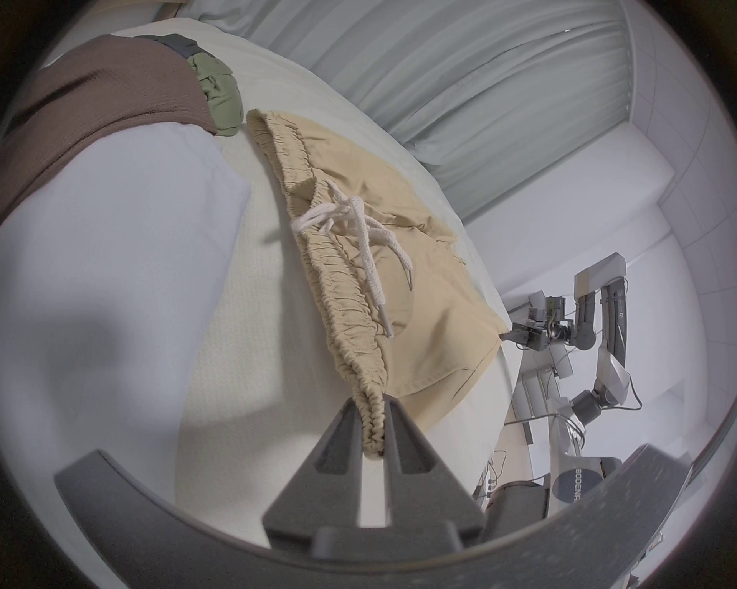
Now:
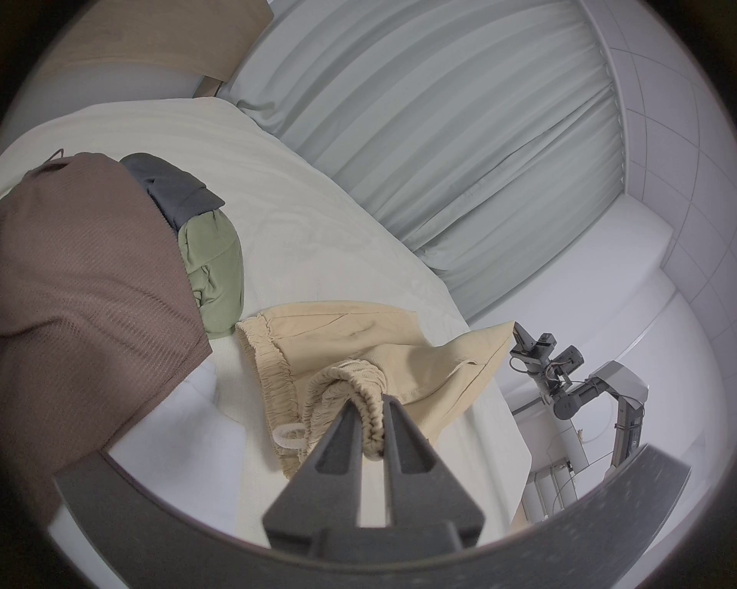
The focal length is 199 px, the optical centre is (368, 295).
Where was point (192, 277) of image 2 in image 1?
[201, 82]
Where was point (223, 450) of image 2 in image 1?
[225, 183]
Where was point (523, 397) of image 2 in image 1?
[517, 299]
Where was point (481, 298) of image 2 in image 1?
[474, 199]
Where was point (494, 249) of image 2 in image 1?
[488, 146]
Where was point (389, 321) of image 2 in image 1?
[384, 166]
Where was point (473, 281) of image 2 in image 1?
[467, 179]
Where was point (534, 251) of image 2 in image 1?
[531, 155]
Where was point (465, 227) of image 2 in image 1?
[457, 120]
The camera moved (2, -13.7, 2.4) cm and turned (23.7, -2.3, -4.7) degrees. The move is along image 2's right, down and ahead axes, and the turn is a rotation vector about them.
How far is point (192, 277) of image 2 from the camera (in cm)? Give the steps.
In image 1: (201, 82)
Lens distortion: too large to triangulate
Estimated depth ≈ 13.8 cm
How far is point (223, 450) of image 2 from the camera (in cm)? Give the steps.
In image 1: (225, 183)
Lens distortion: too large to triangulate
Estimated depth ≈ 9.6 cm
